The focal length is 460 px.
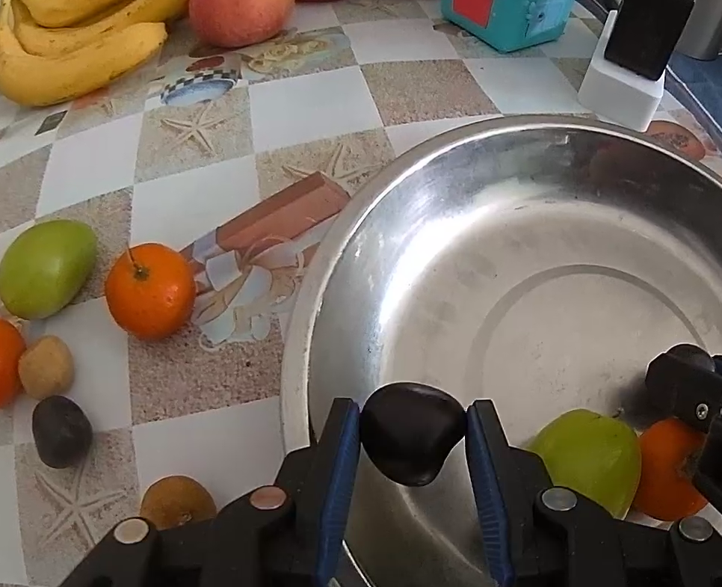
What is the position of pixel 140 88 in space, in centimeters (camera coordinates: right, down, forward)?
(-15.0, -13.4, 25.8)

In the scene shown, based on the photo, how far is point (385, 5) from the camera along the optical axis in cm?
30.3

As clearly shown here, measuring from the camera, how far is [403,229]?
0.566ft

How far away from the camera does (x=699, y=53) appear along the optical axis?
0.284 m

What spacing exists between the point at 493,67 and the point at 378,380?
212 millimetres

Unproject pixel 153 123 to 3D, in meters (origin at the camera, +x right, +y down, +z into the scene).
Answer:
(-0.123, -0.098, 0.236)

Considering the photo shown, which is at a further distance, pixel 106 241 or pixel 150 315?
pixel 106 241

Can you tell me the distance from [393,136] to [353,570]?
0.629ft

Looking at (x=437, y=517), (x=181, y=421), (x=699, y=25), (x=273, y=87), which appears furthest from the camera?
(x=699, y=25)

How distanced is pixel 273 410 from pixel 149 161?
0.152 m

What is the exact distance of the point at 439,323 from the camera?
17.3cm

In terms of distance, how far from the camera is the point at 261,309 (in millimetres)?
179

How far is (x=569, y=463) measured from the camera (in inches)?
4.47

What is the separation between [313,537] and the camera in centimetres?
7.1

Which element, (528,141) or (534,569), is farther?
(528,141)

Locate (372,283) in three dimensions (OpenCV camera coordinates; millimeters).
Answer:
(4, -4, 165)

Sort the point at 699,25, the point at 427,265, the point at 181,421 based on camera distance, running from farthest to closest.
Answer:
the point at 699,25
the point at 427,265
the point at 181,421

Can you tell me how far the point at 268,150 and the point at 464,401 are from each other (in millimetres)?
152

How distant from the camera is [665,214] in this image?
185 mm

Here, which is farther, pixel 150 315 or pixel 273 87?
pixel 273 87

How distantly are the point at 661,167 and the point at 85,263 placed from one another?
0.882 feet

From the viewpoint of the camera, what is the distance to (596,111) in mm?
238

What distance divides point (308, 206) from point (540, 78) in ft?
0.577
